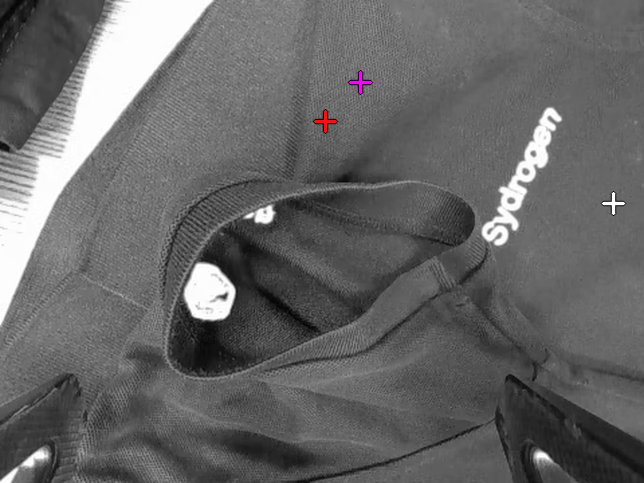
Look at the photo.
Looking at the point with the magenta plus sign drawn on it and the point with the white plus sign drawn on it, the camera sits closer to the point with the magenta plus sign drawn on it.
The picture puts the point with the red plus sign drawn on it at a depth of 0.162 metres.
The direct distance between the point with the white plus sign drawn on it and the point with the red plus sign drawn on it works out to 0.141 metres.
